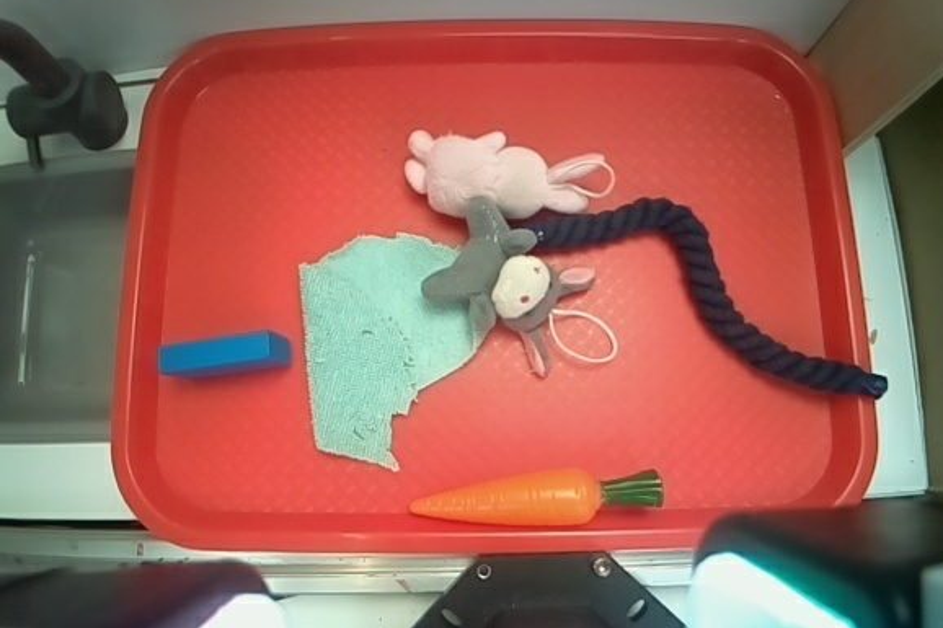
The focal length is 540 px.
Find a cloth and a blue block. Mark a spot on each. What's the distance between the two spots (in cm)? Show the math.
Cloth: pixel (367, 344), depth ≈ 28.6 cm
Blue block: pixel (225, 354), depth ≈ 26.2 cm
Difference in the image plane ≈ 6.6 cm
Depth difference = 28.6 - 26.2 = 2.4 cm
Total distance = √(difference in the image plane² + depth difference²) = √(6.6² + 2.4²) = 7.0 cm
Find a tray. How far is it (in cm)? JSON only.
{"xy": [767, 467], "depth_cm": 28.5}
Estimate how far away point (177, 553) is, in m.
0.278
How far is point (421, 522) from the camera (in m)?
0.275
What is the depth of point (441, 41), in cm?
30.0
